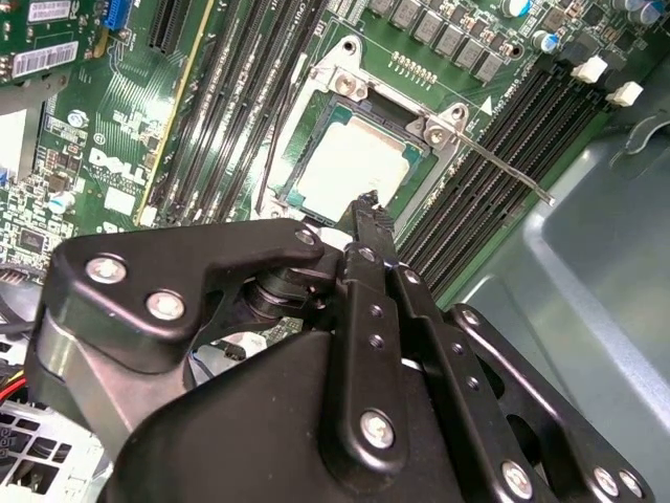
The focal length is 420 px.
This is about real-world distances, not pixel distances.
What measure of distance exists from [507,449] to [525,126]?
0.154 m

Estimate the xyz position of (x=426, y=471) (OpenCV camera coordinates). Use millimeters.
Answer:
(15, 37, 68)

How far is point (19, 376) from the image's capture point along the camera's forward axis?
0.213 meters

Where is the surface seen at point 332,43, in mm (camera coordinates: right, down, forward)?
(0, -84, 169)

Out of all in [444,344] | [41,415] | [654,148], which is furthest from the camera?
[41,415]

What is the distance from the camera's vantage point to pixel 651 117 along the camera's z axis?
0.168 m

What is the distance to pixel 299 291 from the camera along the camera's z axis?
0.365ft

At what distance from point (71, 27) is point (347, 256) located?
117 millimetres

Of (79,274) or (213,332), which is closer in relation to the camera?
(79,274)

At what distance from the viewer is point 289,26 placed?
0.165m

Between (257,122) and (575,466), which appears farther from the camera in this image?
(257,122)

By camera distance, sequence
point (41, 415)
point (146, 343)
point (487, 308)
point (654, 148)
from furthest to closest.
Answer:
point (41, 415) → point (487, 308) → point (654, 148) → point (146, 343)

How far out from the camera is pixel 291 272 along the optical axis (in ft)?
0.351

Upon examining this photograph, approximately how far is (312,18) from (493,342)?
0.137 meters

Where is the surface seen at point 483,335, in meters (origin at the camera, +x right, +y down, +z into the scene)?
(0.041, 0.024, 0.113)

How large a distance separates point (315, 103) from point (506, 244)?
0.403 ft

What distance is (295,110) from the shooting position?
182mm

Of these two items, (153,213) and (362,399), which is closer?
(362,399)

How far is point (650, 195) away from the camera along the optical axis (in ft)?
0.522

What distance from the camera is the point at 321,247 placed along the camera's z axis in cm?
11.6

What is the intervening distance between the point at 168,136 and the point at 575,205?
0.182 meters

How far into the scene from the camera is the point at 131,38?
0.167 m

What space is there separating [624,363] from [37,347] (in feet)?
0.551
